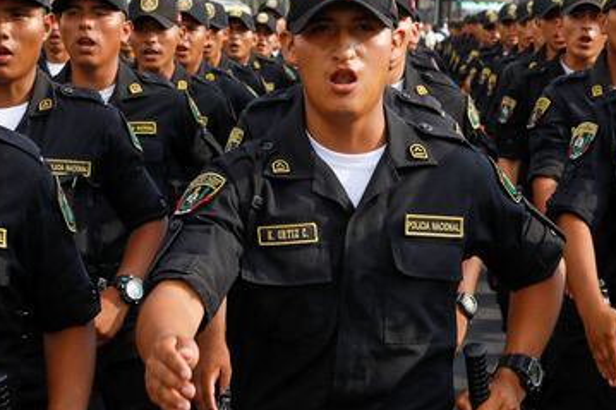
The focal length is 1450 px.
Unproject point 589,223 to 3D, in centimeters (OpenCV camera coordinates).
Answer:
(104, 7, 534)

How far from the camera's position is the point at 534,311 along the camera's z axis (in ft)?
12.3

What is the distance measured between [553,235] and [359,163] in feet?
1.79

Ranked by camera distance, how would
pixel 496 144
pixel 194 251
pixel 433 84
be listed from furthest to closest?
pixel 496 144
pixel 433 84
pixel 194 251

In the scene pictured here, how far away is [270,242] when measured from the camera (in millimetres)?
3531

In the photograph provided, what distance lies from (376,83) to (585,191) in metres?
2.04

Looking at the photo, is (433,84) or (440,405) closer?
(440,405)

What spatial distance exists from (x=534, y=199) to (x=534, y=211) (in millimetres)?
2673

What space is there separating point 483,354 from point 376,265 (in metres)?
0.35

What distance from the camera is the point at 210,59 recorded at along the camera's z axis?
13061 millimetres

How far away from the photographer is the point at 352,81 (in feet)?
11.6

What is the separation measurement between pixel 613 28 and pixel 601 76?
0.25m

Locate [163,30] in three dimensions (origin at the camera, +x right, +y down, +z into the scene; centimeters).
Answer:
(-88, -107, 885)

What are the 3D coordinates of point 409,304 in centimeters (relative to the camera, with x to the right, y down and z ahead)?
(25, 24, 355)

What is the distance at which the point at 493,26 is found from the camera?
22227 mm

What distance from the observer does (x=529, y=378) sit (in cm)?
356

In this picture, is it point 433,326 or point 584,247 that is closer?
point 433,326

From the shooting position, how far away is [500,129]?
31.8 ft

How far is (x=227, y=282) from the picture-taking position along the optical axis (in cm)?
335

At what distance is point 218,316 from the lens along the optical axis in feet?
11.7

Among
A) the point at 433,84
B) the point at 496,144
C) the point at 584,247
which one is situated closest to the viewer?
the point at 584,247

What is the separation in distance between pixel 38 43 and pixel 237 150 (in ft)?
6.64

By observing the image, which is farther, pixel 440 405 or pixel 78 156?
pixel 78 156
